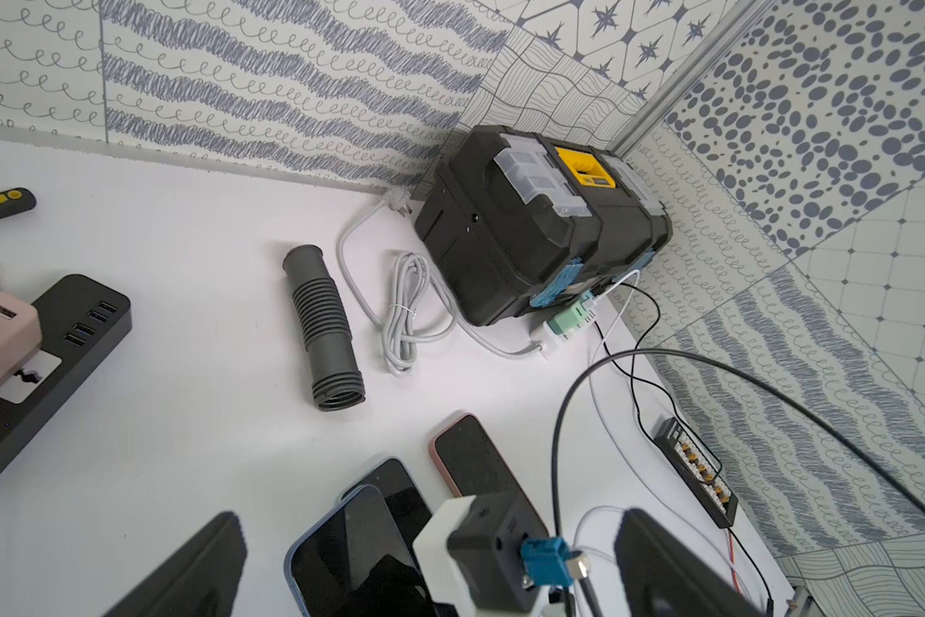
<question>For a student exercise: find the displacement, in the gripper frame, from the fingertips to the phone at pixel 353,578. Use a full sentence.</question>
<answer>Relative to the gripper's fingertips, the phone at pixel 353,578 is positioned 2.4 inches left, 9.0 inches down and 4.9 inches forward.</answer>
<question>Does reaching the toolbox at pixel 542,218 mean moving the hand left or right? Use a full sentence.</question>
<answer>With the gripper as reference, the toolbox at pixel 542,218 sits to the right.</answer>
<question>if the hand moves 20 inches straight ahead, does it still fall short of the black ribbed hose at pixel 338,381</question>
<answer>Nope</answer>
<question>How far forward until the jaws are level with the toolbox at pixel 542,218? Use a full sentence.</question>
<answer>The forward offset of the toolbox at pixel 542,218 from the gripper's fingertips along the tool axis is 14.9 inches.</answer>
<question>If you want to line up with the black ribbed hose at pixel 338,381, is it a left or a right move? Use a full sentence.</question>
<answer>In the photo, the black ribbed hose at pixel 338,381 is found to the left of the gripper.</answer>
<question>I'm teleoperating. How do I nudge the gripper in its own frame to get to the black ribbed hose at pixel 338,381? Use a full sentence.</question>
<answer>Using the gripper's own axes, the move from the fingertips to the black ribbed hose at pixel 338,381 is 3.3 inches left, 5.1 inches down and 9.1 inches forward.</answer>
